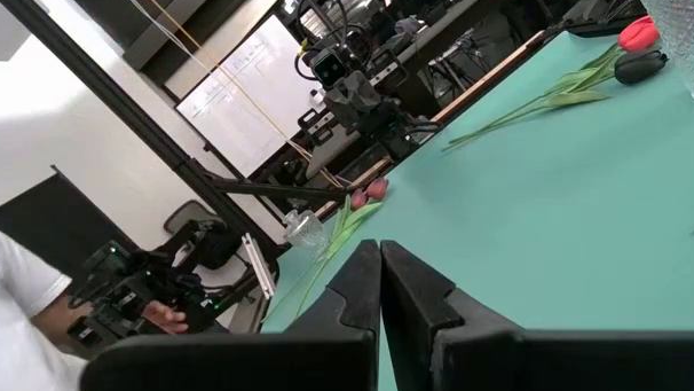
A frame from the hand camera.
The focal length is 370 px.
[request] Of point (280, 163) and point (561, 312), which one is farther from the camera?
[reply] point (280, 163)
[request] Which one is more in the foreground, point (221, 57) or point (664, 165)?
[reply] point (664, 165)
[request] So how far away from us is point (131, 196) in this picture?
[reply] 320 cm
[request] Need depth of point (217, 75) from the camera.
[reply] 339 cm
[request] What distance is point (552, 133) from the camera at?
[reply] 46 cm
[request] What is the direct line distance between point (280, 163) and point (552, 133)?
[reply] 342 cm
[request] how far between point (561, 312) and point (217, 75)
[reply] 361 cm
